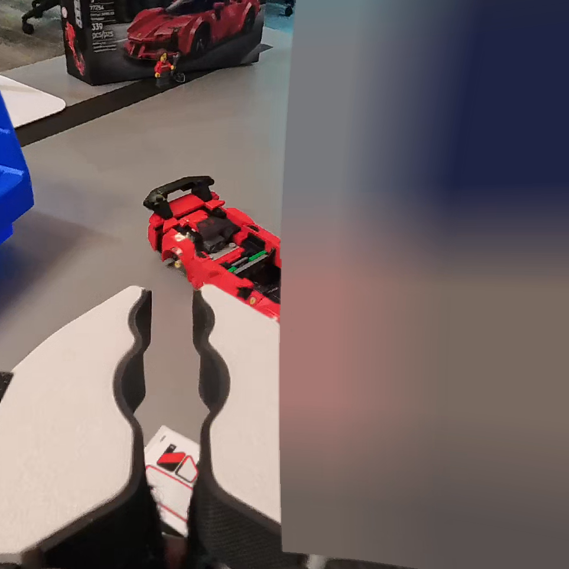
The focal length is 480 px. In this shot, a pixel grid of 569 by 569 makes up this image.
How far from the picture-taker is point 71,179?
1.355 ft

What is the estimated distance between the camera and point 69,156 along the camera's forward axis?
44.3 cm

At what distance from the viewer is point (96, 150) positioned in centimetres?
46.2

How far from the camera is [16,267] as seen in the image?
30.9cm

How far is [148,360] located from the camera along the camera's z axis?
274 mm

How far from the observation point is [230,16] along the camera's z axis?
2.191 ft

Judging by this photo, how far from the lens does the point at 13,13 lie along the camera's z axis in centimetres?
317.2

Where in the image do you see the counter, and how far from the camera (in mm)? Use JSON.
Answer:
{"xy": [97, 174], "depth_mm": 427}

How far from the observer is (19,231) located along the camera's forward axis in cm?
34.1
